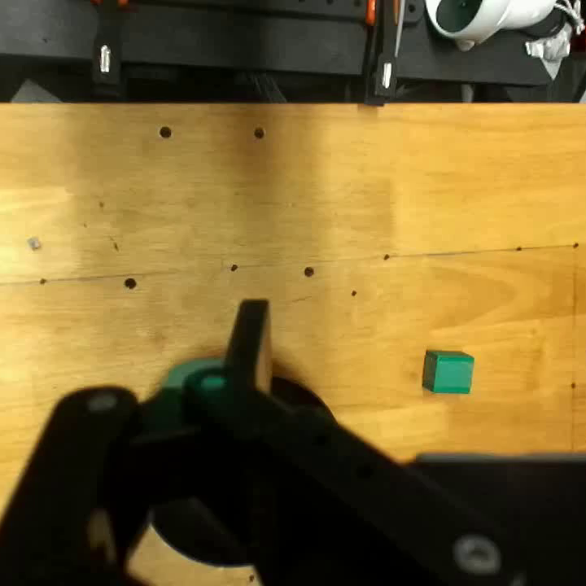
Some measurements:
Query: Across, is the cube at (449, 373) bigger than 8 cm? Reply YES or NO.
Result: NO
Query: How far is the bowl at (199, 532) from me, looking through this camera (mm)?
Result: 499 mm
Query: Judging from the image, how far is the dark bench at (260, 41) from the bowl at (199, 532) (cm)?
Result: 45.2 cm
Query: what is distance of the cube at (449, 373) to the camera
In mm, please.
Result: 631 mm
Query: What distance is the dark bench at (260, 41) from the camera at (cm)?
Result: 57.5 cm
